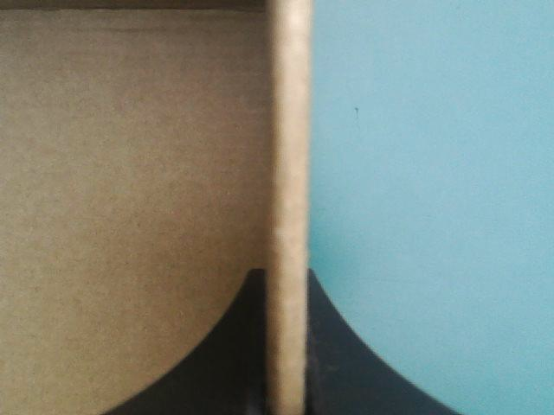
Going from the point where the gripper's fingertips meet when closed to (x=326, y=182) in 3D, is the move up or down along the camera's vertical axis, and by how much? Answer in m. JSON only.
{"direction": "up", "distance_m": 0.035}

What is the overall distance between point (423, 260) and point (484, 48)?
133 mm

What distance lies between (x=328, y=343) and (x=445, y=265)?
0.665 feet

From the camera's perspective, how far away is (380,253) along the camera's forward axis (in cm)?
26.2

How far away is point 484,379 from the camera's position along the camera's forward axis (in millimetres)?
260

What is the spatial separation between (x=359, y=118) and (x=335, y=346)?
0.655 feet

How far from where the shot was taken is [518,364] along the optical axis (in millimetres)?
259

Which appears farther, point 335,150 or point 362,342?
point 335,150

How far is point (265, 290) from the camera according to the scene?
10.4 centimetres

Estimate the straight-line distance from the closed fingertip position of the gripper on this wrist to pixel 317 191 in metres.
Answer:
0.15

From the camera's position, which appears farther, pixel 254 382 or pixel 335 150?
pixel 335 150

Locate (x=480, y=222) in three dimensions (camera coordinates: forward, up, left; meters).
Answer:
(0.260, -0.021, -0.124)

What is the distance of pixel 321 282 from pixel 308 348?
0.19m

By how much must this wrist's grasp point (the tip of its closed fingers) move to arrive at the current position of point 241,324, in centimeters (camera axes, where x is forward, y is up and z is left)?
(-3.4, 0.4, 0.9)

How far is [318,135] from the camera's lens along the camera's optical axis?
26.4 centimetres

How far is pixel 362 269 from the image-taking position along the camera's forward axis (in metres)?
0.26

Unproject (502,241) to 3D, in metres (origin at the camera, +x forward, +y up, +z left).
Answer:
(0.260, -0.033, -0.136)

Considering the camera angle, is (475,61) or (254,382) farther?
(475,61)

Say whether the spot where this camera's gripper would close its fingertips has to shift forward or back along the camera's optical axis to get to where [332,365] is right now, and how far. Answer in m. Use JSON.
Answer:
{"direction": "back", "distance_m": 0.048}

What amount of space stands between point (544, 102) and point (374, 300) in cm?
15.7

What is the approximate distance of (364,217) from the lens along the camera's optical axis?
0.862ft

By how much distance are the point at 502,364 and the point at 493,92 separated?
6.47 inches

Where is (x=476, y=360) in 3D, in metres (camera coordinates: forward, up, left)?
(0.260, -0.104, -0.121)

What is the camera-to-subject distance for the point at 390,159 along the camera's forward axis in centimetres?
26.2

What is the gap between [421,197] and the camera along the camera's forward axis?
262 millimetres
